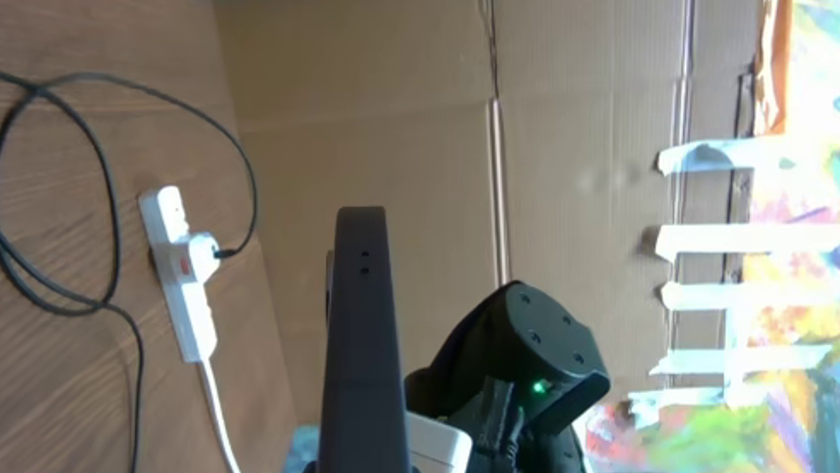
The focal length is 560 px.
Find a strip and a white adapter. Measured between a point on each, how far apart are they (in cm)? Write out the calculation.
Strip: at (682, 238), depth ≈ 95.8 cm
White adapter: at (185, 253), depth ≈ 60.0 cm
Gap across the image ≈ 74.3 cm
Depth gap = 95.8 - 60.0 = 35.8 cm
Distance = √(gap across the image² + depth gap²) = √(74.3² + 35.8²) = 82.5 cm
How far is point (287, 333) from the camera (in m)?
1.087
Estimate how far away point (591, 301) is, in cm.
100.9
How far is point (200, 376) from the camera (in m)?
0.703
